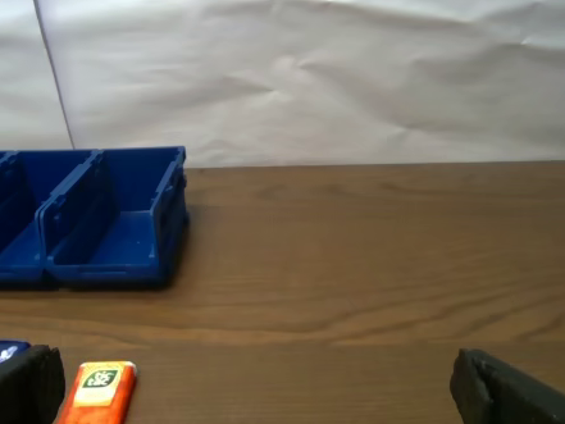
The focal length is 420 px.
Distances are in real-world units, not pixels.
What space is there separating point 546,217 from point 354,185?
21.9 cm

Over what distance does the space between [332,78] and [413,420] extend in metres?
0.402

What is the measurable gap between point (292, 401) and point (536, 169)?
50.6 centimetres

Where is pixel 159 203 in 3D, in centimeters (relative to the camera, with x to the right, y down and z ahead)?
(-10.7, -0.8, 35.9)

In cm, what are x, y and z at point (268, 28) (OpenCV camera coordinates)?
(-1.7, -21.7, 50.1)

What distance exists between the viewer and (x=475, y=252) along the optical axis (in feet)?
1.384

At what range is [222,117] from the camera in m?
0.552

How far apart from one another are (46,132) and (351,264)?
0.445m

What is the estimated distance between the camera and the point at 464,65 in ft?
1.752

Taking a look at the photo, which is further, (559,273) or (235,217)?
(235,217)

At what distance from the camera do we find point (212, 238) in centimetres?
44.6

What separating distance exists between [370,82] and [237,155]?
7.78 inches

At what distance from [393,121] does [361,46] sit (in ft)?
0.349

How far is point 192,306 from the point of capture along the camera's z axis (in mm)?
353

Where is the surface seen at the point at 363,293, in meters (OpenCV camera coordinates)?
(0.070, 0.072, 0.368)

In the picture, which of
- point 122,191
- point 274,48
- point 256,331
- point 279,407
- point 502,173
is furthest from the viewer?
point 502,173

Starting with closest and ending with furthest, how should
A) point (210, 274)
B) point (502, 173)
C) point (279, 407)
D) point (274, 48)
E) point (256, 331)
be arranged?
1. point (279, 407)
2. point (256, 331)
3. point (210, 274)
4. point (274, 48)
5. point (502, 173)

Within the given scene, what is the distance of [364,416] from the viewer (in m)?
0.264

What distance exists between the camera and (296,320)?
1.113 feet

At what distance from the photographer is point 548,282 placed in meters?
0.382

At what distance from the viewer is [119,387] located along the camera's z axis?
10.34 inches

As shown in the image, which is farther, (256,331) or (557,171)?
(557,171)

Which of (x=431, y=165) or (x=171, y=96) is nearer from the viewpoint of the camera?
(x=171, y=96)
